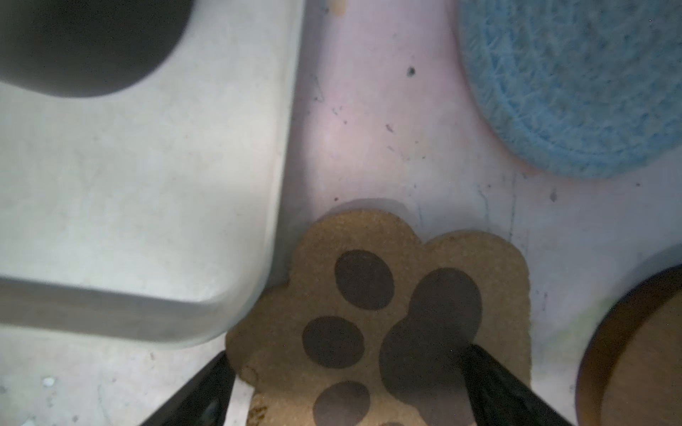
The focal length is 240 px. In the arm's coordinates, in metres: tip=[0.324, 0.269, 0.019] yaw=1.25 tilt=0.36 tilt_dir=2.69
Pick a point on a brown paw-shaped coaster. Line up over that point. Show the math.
Brown paw-shaped coaster: at (346, 345)
Going straight down, the gripper lands at: (344, 360)
Offset right in the image ≈ 0.001 m
Offset up in the image ≈ 0.007 m
Image right, in the arm's axes = (cos(yaw), sin(yaw)) = (cos(1.25), sin(1.25)) = (0.315, 0.949)
Image up, in the arm's axes = (-sin(yaw), cos(yaw)) = (-0.949, 0.315)
Move = offset right × image right + offset up × image up = 0.001 × (0.315, 0.949) + 0.007 × (-0.949, 0.315) = (-0.006, 0.003) m
New position = tip + move = (0.324, 0.269) + (-0.006, 0.003) = (0.318, 0.272) m
Length of the move = √((-0.006)² + 0.003²) = 0.007 m
Lined up already (within 0.02 m)? 0.007 < 0.02, so yes
